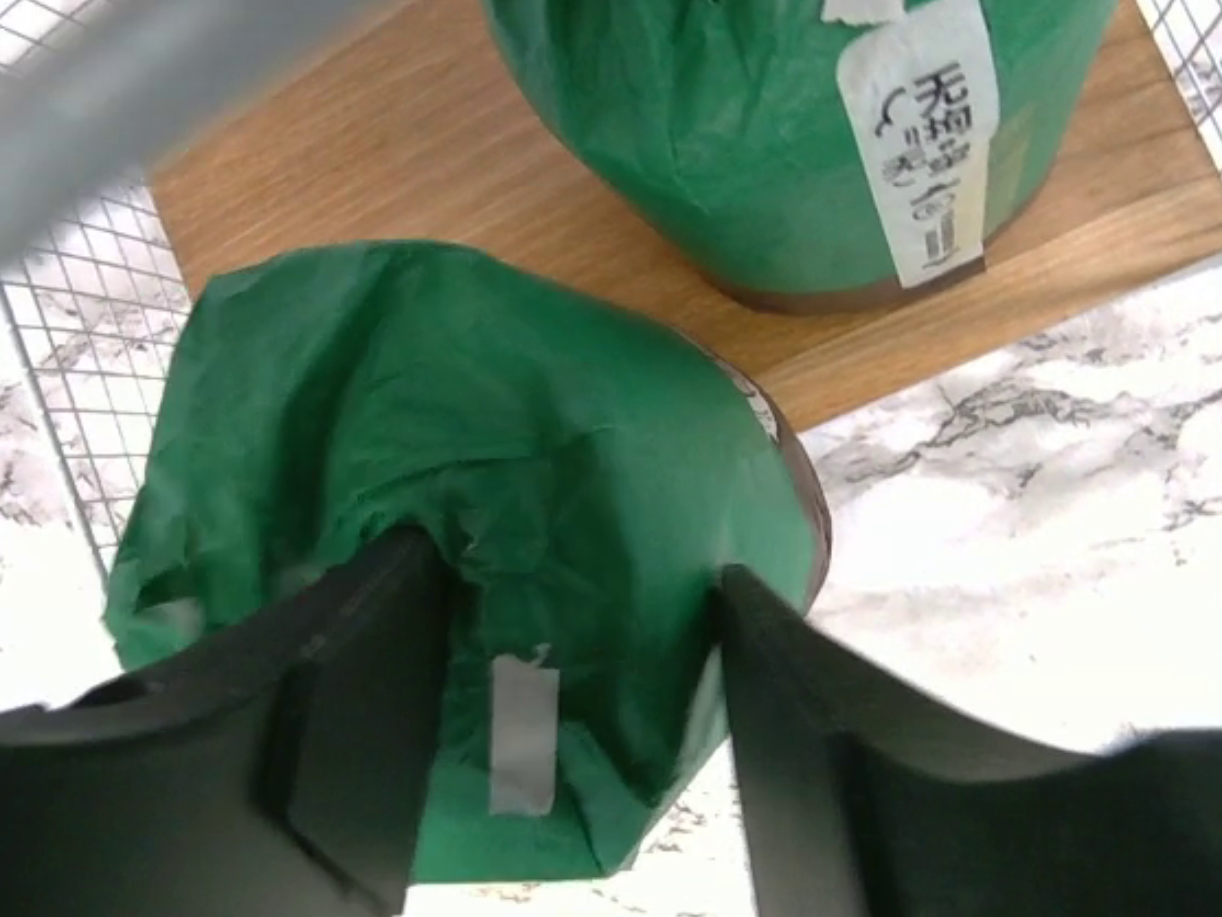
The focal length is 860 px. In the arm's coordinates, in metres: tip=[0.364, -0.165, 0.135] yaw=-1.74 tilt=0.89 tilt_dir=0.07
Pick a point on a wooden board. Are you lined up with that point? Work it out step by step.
Wooden board: pixel (406, 137)
Where the gripper would land if lowered straight down: (579, 585)
Error right in the image ~ -0.090 m
Error up in the image ~ 0.125 m
Image right, in the arm's axes = (cos(yaw), sin(yaw)) = (cos(-1.74), sin(-1.74)) = (-0.168, -0.986)
Image up, in the arm's axes = (-sin(yaw), cos(yaw)) = (0.986, -0.168)
Move = error right * image right + error up * image up = -0.090 * (-0.168, -0.986) + 0.125 * (0.986, -0.168) = (0.138, 0.068) m
Target = tip + move = (0.364, -0.165) + (0.138, 0.068) = (0.502, -0.097) m
Length of the move = sqrt(0.138**2 + 0.068**2) = 0.154 m
Lined up (within 0.02 m)? 0.154 >= 0.02, so no
